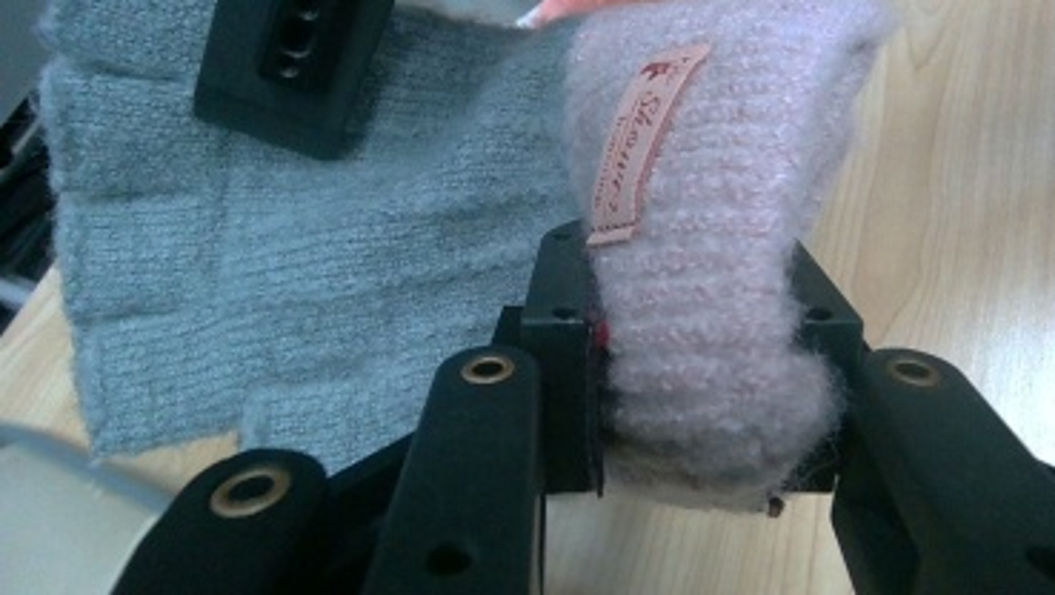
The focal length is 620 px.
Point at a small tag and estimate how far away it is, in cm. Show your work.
Position in the image: (641, 115)
Edge pixels: (597, 244), (675, 50)
Size in pixels = √((675 − 597)² + (244 − 50)²) = 209 px
True size ≈ 3.1 cm
Depth = focal length × true size ÷ size in pixels = 620 × 3.1 ÷ 209 = 9.2 cm
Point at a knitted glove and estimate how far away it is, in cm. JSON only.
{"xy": [284, 278], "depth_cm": 12.2}
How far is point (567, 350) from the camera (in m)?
0.07
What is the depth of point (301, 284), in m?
0.12
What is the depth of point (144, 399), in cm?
13.3
